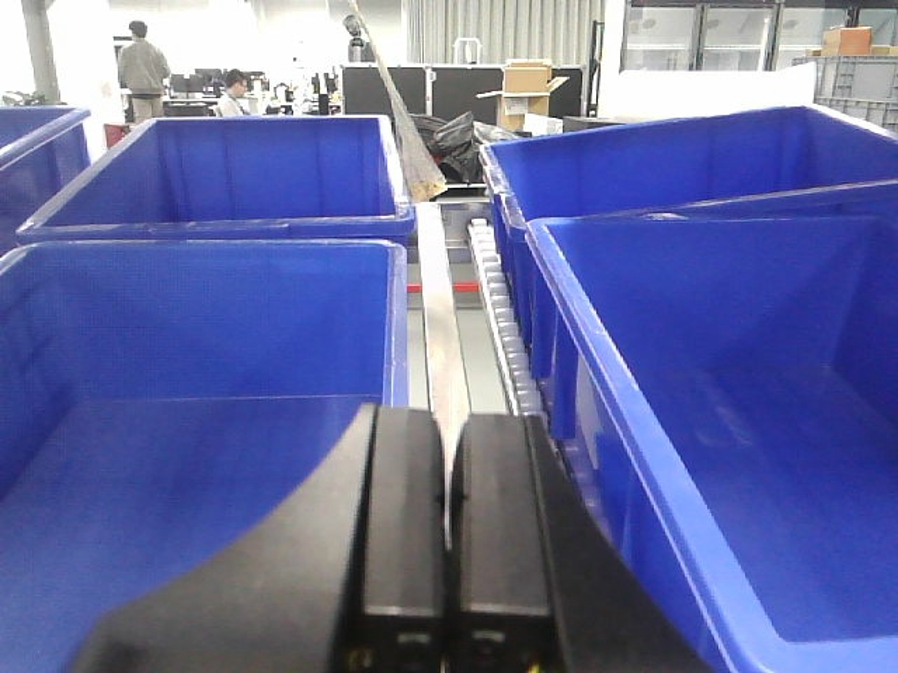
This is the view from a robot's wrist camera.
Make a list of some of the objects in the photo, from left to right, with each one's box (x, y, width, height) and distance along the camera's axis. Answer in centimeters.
blue plastic bin: [0, 241, 407, 432], 65.5 cm
blue plastic bin: [0, 107, 90, 147], 93.3 cm
blue plastic bin: [18, 116, 396, 128], 106.7 cm
blue plastic bin: [483, 107, 415, 238], 99.0 cm
blue plastic bin: [528, 216, 370, 457], 68.4 cm

